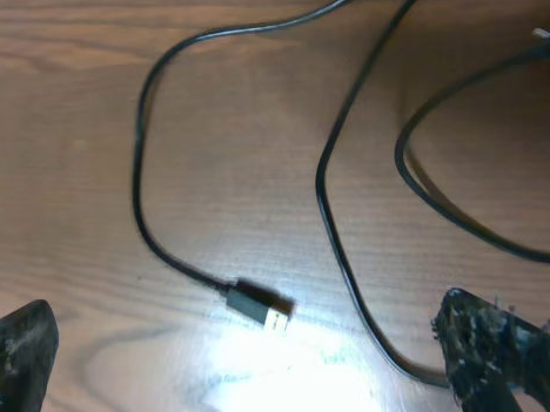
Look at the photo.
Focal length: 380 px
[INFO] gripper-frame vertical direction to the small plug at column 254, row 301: down
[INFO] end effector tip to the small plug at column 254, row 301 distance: 13.8 centimetres
